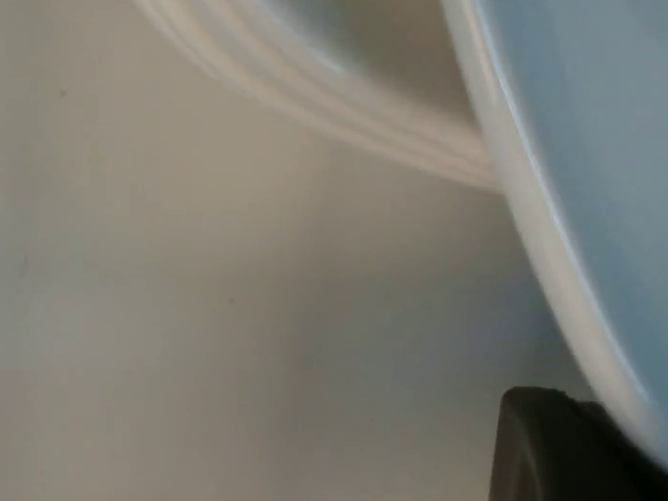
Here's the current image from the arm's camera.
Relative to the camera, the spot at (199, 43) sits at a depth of 123 mm.
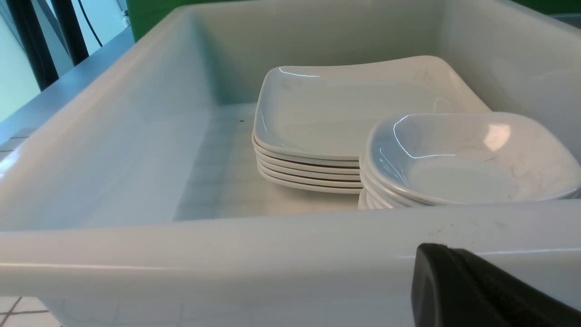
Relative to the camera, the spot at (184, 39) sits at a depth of 510 mm.
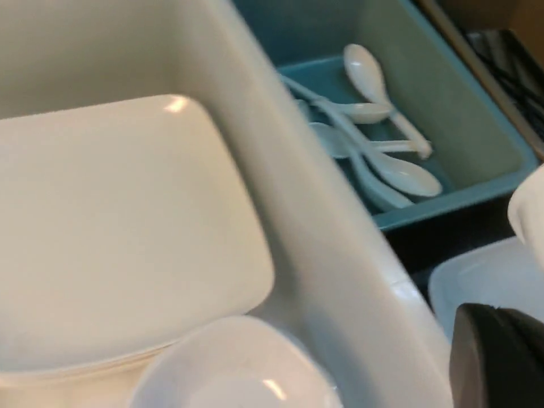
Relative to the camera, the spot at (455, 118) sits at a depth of 544 mm.
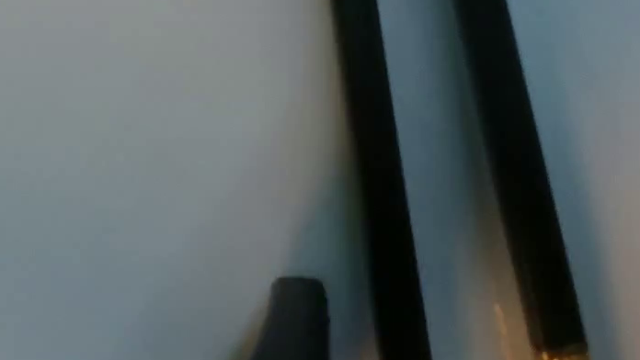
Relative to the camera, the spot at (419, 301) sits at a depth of 114 mm.
